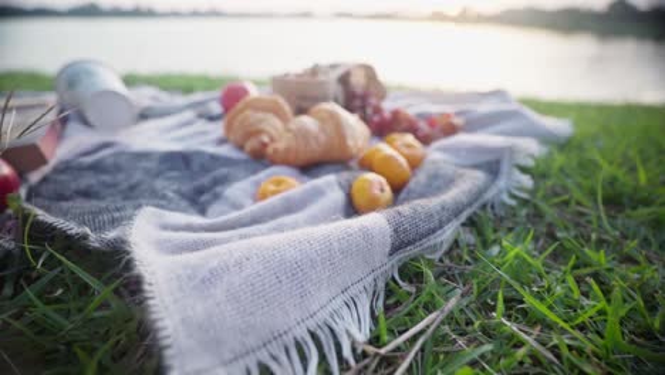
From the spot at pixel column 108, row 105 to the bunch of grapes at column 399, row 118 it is 44.4 cm.
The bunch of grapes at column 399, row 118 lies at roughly 66.1 cm from the camera.
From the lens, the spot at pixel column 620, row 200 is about 51.6 cm away.
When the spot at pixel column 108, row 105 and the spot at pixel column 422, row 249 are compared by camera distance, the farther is the spot at pixel column 108, row 105.
